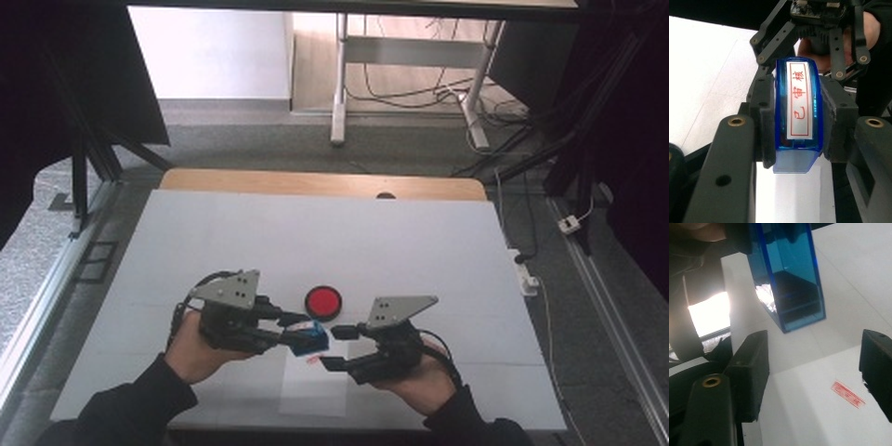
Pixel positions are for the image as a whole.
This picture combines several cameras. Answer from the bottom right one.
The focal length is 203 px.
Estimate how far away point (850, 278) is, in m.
0.327
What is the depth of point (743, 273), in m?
0.395
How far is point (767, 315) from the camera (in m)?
0.303
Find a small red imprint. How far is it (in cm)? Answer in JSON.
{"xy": [848, 393], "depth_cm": 20.3}
